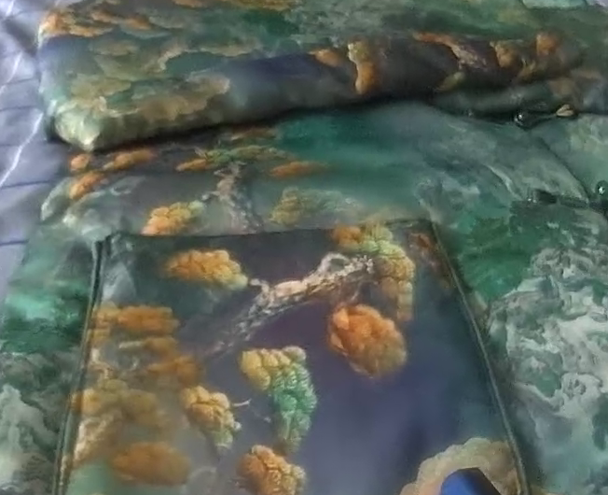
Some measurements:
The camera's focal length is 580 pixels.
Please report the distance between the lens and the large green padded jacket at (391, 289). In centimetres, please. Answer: Its depth is about 20.6 cm.
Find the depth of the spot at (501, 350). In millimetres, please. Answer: I'd estimate 190 mm.
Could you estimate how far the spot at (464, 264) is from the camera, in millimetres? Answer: Somewhere near 221 mm.
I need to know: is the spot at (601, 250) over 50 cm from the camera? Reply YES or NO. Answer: NO
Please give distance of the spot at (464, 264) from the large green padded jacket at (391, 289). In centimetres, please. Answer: It's about 3.6 cm.
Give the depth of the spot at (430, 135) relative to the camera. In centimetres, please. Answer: The depth is 29.5 cm.
